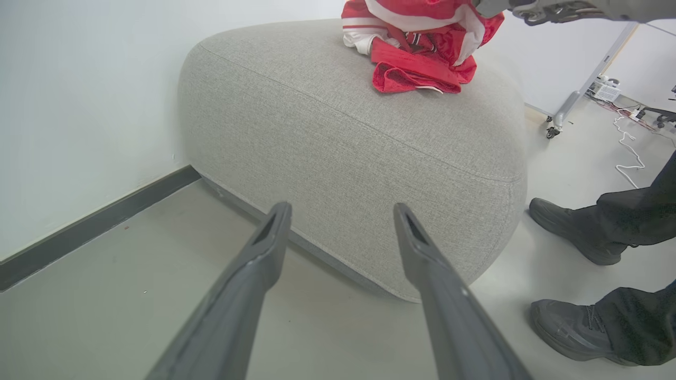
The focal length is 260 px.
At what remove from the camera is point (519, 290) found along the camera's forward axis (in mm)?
591

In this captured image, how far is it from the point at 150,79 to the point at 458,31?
483 millimetres

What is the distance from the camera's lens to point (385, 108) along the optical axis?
1.051 ft

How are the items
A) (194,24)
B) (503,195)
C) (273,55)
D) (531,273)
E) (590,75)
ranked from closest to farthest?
(503,195) < (273,55) < (194,24) < (531,273) < (590,75)

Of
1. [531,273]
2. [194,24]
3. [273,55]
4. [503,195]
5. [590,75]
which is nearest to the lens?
[503,195]

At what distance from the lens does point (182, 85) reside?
39.3cm

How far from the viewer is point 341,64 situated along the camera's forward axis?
0.360 metres

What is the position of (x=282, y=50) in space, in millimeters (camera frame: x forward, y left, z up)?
(362, 82, 214)

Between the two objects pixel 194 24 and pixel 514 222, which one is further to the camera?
pixel 194 24

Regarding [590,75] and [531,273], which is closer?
[531,273]

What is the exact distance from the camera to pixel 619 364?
0.502 metres

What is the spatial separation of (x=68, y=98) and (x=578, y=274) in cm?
112.8

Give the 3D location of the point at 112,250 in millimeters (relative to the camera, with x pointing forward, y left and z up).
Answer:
(444, 410, -90)

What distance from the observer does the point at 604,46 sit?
1111 millimetres

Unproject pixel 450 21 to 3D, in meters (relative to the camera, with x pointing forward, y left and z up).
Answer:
(0.335, -0.148, 0.239)

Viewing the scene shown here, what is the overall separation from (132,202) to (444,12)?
2.004 feet

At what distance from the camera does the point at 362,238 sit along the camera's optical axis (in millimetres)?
370

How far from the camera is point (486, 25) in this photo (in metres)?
0.332

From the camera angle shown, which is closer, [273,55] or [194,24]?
[273,55]

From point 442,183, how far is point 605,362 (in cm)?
61.0

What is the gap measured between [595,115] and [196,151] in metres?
2.822

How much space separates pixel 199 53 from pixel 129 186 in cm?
28.6

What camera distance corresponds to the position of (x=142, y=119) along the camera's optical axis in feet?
1.417
